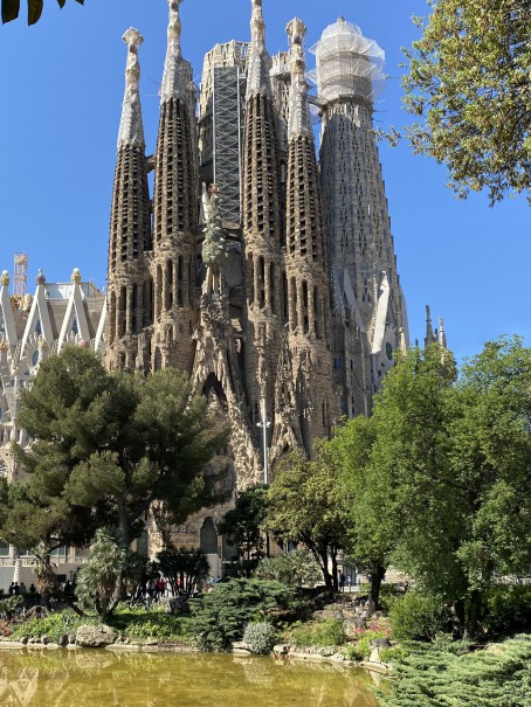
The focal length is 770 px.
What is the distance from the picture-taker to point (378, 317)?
6945cm

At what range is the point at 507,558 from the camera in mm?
15090

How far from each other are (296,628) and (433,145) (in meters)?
16.0

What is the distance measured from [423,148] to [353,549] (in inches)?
639

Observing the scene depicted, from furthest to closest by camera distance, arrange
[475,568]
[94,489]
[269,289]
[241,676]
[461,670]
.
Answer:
[269,289], [94,489], [241,676], [475,568], [461,670]

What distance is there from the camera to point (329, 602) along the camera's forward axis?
27.1 meters

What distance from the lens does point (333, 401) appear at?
178ft

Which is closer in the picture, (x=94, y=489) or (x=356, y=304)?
(x=94, y=489)

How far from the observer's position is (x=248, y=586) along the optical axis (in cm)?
2393

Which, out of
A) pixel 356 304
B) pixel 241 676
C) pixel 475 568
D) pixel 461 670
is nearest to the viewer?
pixel 461 670

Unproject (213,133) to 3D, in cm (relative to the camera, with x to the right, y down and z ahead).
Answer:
(-459, -1942, 6782)

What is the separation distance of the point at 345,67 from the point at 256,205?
954 inches

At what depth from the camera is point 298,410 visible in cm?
5191

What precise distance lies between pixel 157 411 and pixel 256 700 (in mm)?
15650

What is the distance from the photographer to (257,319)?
54.6 meters

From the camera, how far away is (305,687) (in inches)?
653

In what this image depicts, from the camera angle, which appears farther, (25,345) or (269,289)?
(25,345)

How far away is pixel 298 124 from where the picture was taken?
59.5 meters

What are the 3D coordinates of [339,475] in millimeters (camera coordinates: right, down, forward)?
(2478, 4053, 25734)

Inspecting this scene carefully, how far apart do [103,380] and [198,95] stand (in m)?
49.8

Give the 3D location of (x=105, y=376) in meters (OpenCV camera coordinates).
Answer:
(-6.19, 0.90, 29.92)

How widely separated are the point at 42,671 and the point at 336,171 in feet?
195

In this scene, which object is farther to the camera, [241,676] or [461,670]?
[241,676]
